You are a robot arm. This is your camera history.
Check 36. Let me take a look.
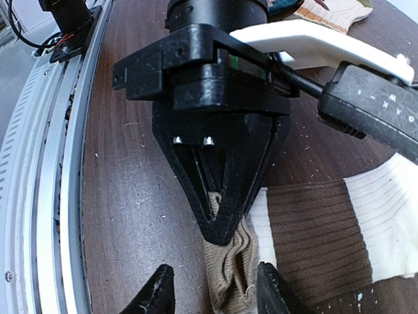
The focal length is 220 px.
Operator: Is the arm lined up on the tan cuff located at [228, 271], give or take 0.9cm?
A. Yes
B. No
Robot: B
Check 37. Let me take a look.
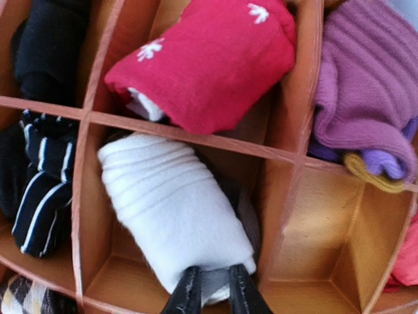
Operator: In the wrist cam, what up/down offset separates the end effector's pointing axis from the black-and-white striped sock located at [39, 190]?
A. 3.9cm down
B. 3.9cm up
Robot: B
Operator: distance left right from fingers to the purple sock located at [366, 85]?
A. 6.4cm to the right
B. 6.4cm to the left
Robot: A
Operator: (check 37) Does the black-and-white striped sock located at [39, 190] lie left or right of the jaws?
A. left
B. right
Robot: A
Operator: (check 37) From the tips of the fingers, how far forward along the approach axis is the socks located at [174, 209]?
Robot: 0.7cm
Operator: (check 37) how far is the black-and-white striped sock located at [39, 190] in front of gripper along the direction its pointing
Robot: 0.6cm
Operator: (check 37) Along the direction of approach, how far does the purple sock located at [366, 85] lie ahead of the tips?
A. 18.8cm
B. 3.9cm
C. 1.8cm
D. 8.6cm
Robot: C
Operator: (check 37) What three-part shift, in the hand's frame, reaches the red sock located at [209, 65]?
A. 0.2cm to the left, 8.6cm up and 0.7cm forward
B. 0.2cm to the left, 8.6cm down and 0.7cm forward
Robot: A
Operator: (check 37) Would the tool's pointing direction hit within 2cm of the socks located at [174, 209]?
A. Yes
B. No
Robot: B
